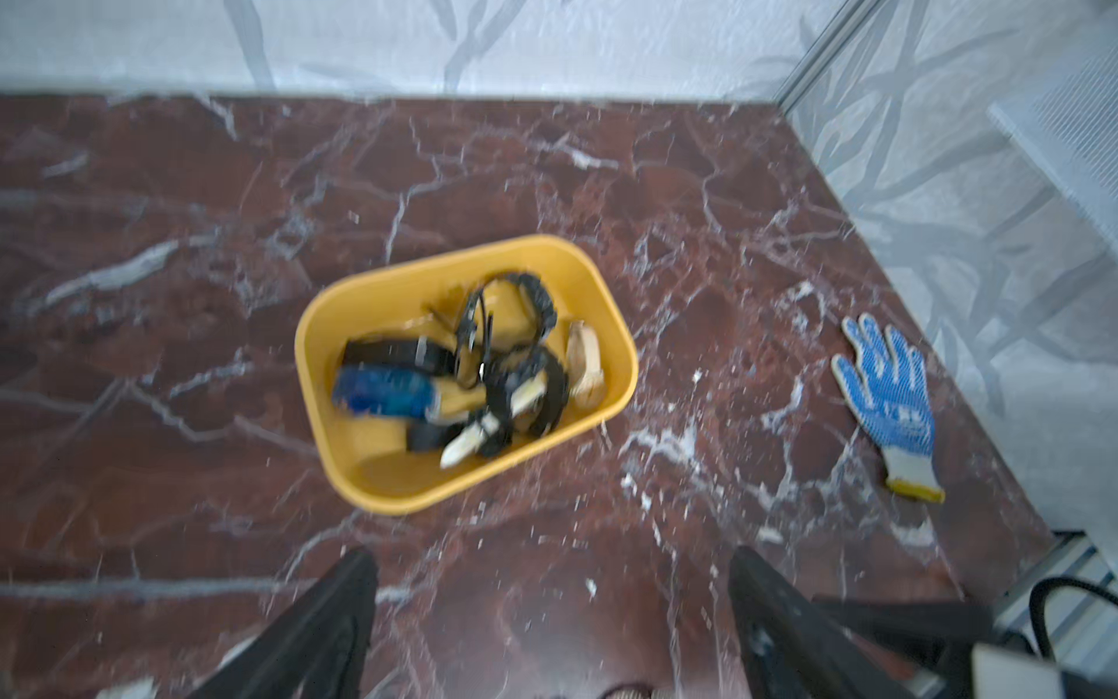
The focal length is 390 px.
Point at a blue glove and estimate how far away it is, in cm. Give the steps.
Position in the image: (883, 387)
Opposite edges: (870, 316), (899, 493)
Span in pixels = √((899 - 870)² + (493 - 316)²) = 179 px
Real span ≈ 22.2 cm
Depth = focal length · real span / span in pixels = 390 · 22.2 / 179 = 48.4 cm
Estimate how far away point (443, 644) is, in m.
0.279
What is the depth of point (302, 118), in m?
0.411
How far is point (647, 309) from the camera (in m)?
0.444
